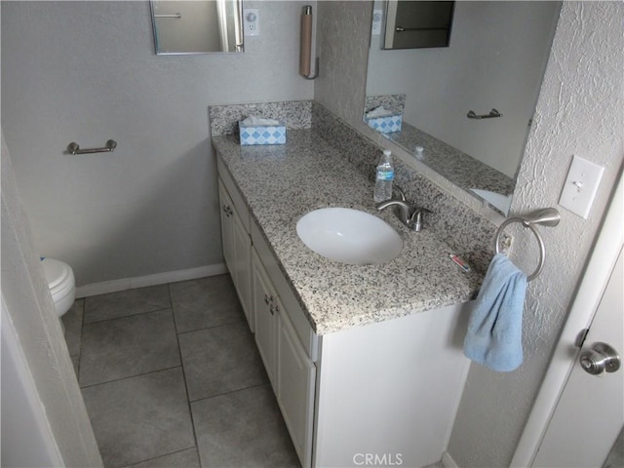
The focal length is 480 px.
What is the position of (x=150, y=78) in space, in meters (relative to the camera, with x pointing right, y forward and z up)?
(-0.71, 2.11, 0.69)

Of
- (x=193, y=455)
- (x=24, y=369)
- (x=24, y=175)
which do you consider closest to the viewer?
(x=24, y=369)

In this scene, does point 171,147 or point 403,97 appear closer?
point 403,97

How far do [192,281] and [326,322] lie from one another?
5.63 feet

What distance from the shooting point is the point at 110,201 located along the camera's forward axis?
7.63 ft

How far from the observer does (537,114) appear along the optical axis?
1.10 metres

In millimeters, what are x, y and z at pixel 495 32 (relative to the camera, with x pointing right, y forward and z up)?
(525, 1368, 575)

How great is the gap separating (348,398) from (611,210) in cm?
82

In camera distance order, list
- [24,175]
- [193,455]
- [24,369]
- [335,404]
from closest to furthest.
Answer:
1. [24,369]
2. [335,404]
3. [193,455]
4. [24,175]

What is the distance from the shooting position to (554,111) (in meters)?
1.06

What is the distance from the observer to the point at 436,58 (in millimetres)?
1626

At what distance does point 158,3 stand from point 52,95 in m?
0.59

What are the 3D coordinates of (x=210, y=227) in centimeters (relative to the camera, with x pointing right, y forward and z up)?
(-55, 260, 3)

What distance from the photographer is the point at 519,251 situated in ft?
3.96

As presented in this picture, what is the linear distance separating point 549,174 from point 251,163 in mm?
1260

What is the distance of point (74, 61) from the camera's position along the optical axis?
1.98 meters

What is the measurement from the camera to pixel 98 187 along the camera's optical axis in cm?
227

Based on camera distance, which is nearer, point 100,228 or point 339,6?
point 339,6

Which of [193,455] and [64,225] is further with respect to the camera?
[64,225]

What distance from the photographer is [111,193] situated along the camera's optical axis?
2.31m

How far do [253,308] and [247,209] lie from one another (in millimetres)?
455

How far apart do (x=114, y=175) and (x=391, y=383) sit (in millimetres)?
1625

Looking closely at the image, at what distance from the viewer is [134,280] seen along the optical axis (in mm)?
2598
